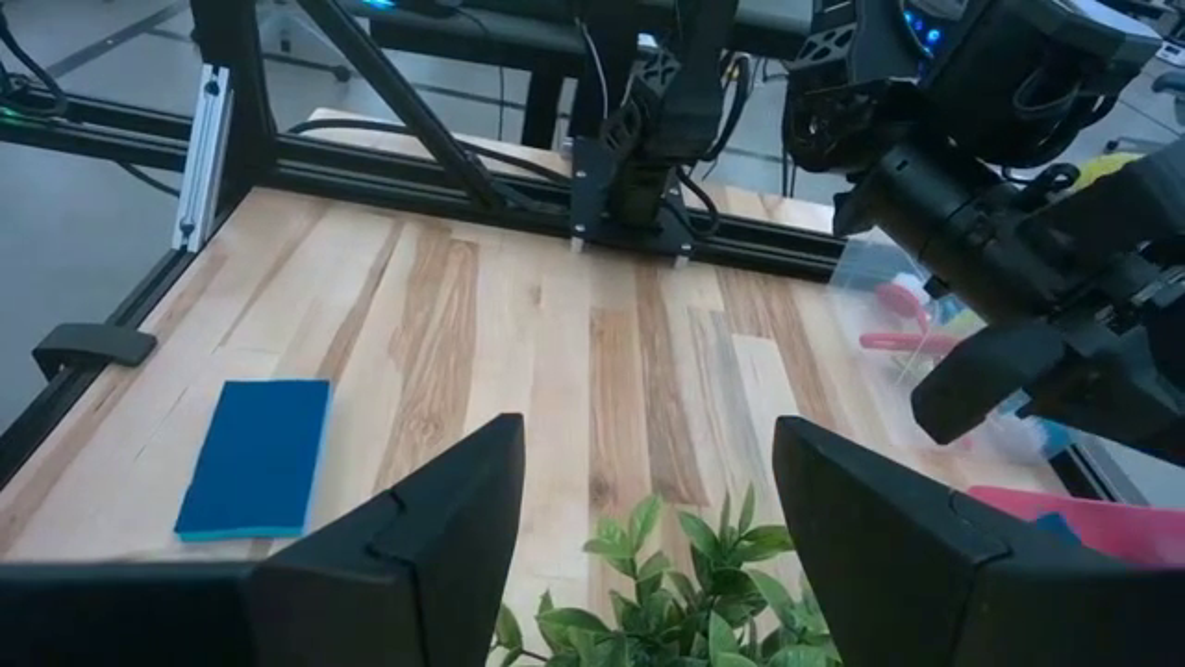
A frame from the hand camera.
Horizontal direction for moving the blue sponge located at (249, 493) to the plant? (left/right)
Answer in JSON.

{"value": "right"}

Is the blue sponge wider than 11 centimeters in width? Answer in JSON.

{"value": false}

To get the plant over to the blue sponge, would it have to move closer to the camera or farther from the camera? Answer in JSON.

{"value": "farther"}

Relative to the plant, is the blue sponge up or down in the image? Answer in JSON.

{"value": "up"}

